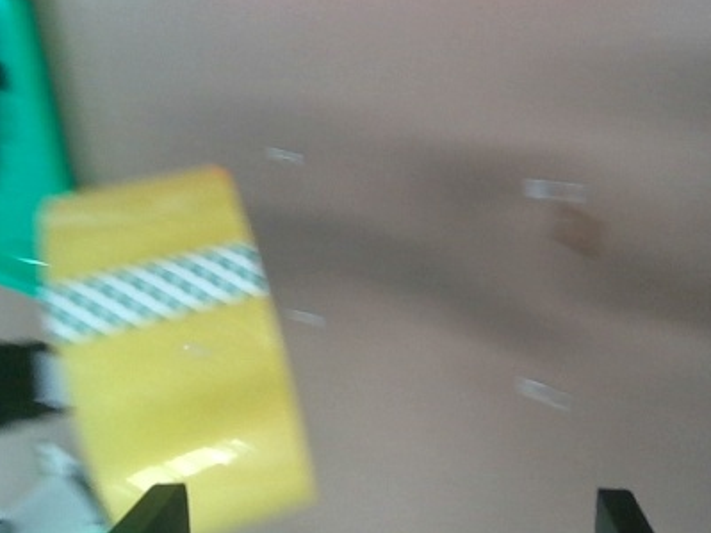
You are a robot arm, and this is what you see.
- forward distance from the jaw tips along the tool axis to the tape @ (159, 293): 7.7 centimetres
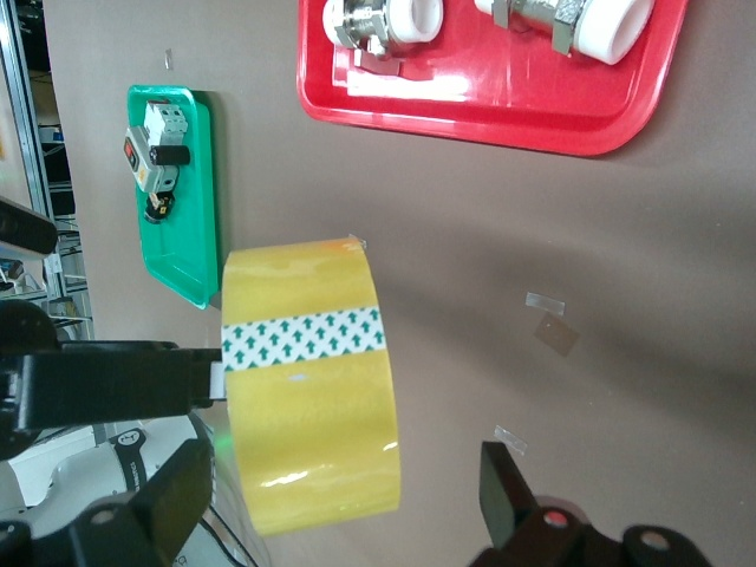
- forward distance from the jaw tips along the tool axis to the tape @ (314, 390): 2.3 centimetres
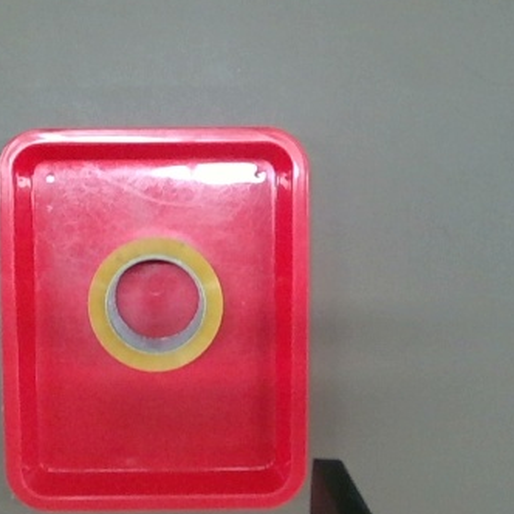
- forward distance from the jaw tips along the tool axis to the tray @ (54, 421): 37.4 centimetres
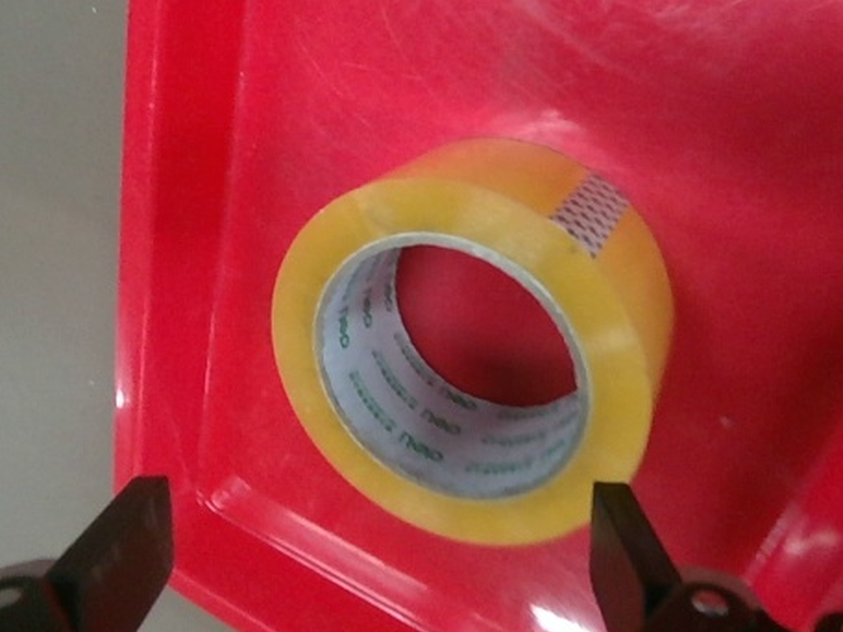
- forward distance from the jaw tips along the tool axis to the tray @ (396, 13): 6.9 centimetres
